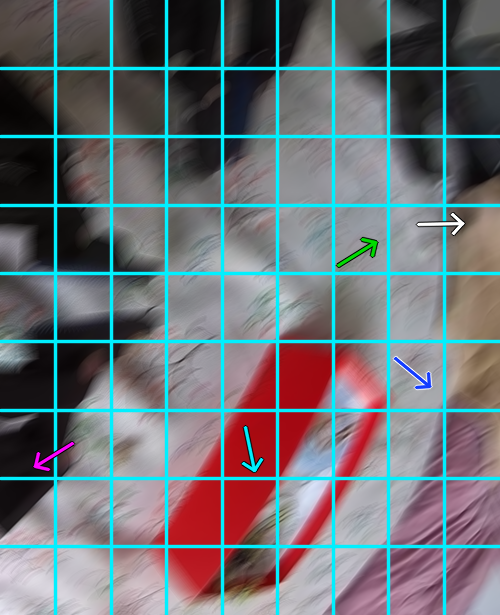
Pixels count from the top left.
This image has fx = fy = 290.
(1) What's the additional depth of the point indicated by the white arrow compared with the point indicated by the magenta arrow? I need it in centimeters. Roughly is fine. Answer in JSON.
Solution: {"estimate_cm": 50}
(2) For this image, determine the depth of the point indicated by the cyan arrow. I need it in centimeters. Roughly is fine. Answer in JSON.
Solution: {"estimate_cm": 15}
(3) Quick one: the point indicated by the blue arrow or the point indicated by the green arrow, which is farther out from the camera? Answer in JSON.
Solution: {"estimate": "point indicated by the blue arrow"}
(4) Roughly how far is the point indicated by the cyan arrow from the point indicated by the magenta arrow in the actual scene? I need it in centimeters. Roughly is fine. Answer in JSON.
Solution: {"estimate_cm": 13}
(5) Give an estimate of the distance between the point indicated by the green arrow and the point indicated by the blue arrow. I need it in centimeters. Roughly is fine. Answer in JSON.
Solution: {"estimate_cm": 25}
